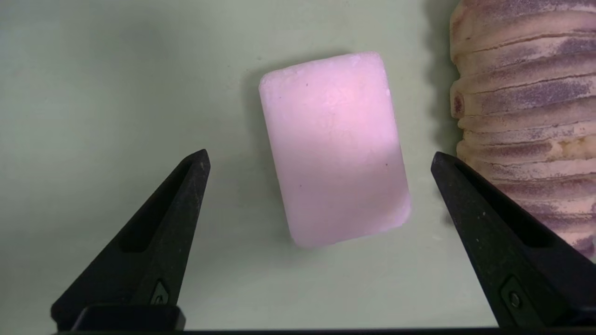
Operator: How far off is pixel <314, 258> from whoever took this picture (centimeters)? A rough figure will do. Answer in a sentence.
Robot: The z-distance from the camera to pixel <314, 258> is 17cm.
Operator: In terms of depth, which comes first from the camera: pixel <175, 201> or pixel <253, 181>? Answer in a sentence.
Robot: Between pixel <175, 201> and pixel <253, 181>, the lens is nearest to pixel <175, 201>.
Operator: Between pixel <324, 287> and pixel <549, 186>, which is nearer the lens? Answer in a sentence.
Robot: Of pixel <324, 287> and pixel <549, 186>, the one nearer the lens is pixel <549, 186>.
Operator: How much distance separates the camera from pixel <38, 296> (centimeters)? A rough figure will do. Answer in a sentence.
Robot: In this image, the depth of pixel <38, 296> is roughly 16cm.
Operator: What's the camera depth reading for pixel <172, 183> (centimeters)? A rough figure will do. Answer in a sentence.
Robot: The depth of pixel <172, 183> is 10cm.
